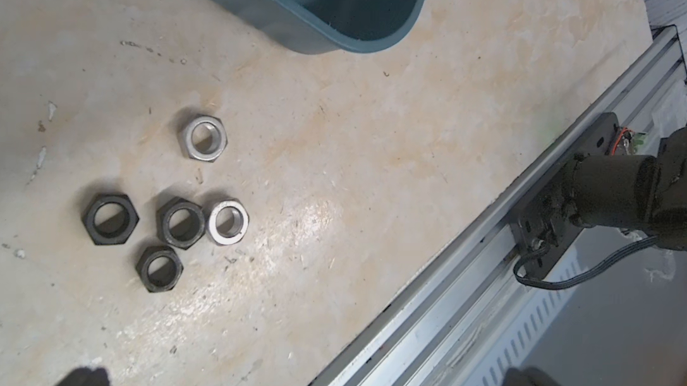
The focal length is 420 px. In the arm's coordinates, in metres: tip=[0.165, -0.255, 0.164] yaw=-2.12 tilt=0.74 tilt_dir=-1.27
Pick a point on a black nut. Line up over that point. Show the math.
Black nut: pixel (108, 234)
Where the gripper would land: (151, 261)
Gap right in the image ≈ -0.019 m
Gap up in the image ≈ 0.014 m
Image right, in the arm's axes = (cos(yaw), sin(yaw)) = (cos(-2.12), sin(-2.12)) = (-0.522, -0.853)
Image up, in the arm's axes = (-sin(yaw), cos(yaw)) = (0.853, -0.522)
Move = gap right × image right + gap up × image up = -0.019 × (-0.522, -0.853) + 0.014 × (0.853, -0.522) = (0.022, 0.009) m
Goal = tip + move = (0.165, -0.255) + (0.022, 0.009) = (0.187, -0.246) m
Distance to move = √(0.022² + 0.009²) = 0.024 m
Already lined up (within 0.02 m)? 0.024 ≥ 0.02, so no
